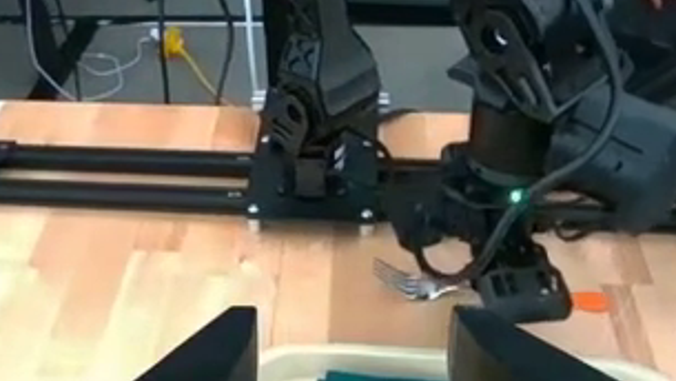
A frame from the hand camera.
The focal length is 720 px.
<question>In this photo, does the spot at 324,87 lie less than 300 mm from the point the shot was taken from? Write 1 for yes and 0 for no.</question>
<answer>0</answer>
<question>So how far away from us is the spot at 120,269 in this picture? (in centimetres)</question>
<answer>63.8 cm</answer>
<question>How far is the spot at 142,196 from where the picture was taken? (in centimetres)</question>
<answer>69.7 cm</answer>
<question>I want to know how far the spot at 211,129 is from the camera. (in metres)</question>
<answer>0.785 m</answer>
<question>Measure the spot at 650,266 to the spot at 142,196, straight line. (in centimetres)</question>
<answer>47.8 cm</answer>
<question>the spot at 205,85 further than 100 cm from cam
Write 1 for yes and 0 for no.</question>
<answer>1</answer>
